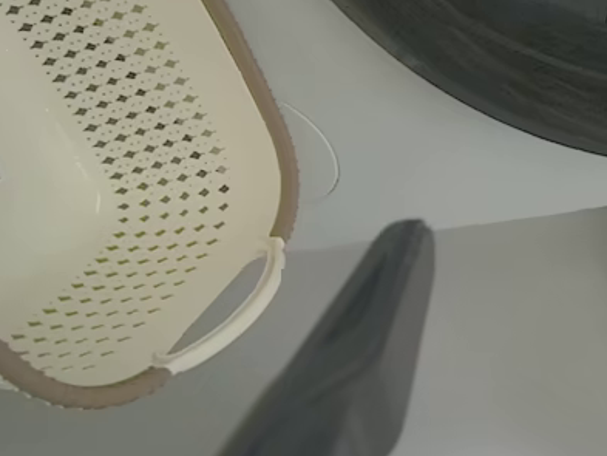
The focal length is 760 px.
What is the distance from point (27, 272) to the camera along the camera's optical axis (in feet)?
1.750

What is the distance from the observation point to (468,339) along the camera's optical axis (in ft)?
3.020

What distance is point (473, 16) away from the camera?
0.387 m

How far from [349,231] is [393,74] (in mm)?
163

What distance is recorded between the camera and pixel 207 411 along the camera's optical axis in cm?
62.9

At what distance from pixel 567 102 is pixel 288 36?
7.60 inches

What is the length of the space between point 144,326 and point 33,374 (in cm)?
8.5

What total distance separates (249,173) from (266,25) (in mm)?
95

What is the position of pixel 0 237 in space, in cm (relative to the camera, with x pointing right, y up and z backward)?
(-16.8, -0.2, -52.5)

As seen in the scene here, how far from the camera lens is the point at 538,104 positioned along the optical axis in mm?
403

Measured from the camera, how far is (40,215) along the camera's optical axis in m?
0.546

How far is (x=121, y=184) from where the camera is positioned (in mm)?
568

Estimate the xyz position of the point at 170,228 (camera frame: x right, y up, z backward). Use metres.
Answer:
(-0.079, 0.002, -0.539)

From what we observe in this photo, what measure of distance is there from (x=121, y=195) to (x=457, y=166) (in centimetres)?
22.3

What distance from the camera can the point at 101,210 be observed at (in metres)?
0.568

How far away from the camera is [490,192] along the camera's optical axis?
1.746 feet

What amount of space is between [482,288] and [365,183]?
1.471ft

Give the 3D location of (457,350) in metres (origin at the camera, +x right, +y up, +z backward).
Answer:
(0.176, -0.146, -0.900)
